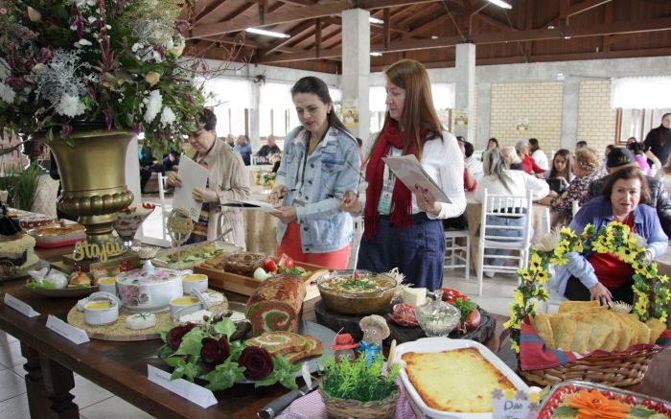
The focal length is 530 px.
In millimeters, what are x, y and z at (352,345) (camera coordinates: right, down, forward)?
(36, 295, 1143)

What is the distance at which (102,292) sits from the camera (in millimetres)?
1545

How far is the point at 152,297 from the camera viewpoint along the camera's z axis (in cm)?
150

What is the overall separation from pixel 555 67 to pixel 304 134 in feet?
44.9

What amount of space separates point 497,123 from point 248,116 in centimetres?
738

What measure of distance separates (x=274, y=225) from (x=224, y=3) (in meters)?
8.55

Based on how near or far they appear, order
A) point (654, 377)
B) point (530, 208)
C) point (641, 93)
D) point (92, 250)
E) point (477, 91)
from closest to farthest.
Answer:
point (654, 377), point (92, 250), point (530, 208), point (641, 93), point (477, 91)

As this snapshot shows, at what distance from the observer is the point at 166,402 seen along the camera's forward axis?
1.06m

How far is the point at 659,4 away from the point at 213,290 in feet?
46.0

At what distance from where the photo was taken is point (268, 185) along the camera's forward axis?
5.73 m

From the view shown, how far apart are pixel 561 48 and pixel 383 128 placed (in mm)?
13987

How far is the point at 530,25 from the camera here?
548 inches

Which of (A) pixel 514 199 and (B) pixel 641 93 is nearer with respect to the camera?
(A) pixel 514 199

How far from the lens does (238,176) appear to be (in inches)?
118

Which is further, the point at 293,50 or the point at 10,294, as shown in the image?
the point at 293,50

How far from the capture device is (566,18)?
11383mm

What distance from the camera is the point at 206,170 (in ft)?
7.77

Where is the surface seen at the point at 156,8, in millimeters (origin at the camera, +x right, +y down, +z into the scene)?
(-602, -678, 1773)

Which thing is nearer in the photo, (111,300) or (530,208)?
(111,300)

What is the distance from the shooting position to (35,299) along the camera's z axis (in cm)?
173

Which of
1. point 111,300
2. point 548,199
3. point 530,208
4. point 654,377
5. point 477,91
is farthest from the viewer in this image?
point 477,91

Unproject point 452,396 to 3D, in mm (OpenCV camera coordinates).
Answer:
(214, 341, 960)

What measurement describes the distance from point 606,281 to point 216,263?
78.2 inches
